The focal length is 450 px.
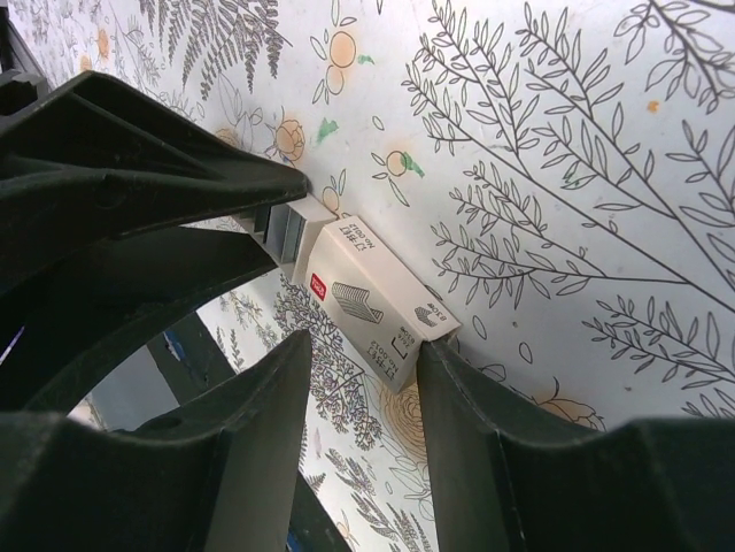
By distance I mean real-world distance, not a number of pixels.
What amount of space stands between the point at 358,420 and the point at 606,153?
140 millimetres

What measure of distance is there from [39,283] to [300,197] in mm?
90

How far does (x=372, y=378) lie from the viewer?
0.588 feet

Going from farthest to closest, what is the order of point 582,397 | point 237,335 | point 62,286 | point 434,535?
point 237,335
point 434,535
point 62,286
point 582,397

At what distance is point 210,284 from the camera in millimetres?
165

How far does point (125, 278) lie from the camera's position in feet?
0.505

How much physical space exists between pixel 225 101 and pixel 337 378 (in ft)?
0.449

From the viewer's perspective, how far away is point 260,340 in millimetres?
242

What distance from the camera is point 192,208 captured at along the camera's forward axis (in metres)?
0.136

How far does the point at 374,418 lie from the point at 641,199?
0.127 meters

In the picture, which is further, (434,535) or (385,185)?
(434,535)

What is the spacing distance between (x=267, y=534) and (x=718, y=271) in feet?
0.342

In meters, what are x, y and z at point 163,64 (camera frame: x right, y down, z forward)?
(-0.112, -0.119, 0.246)

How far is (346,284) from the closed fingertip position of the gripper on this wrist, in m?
0.019

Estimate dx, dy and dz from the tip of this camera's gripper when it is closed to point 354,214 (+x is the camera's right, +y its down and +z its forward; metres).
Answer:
(-0.004, -0.043, 0.015)

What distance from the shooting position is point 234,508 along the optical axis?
6.7 cm

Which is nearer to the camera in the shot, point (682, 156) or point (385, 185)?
point (682, 156)

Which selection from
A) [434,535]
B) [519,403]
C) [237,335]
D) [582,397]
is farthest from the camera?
[237,335]

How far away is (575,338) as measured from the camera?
0.376ft

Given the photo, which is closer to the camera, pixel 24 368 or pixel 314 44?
pixel 24 368

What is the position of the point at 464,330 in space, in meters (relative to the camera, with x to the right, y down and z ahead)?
(0.030, 0.015, 0.140)

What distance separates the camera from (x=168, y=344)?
1.182 feet

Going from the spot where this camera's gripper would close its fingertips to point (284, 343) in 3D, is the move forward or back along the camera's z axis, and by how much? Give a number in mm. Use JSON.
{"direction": "back", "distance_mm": 21}

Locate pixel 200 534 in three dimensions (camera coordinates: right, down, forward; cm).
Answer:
(-2.3, 3.4, 6.1)

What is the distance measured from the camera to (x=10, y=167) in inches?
4.06

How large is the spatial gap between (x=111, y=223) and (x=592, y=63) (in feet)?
0.398

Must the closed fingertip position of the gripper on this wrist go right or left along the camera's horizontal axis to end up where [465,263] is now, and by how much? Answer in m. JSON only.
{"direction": "right", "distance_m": 0.030}
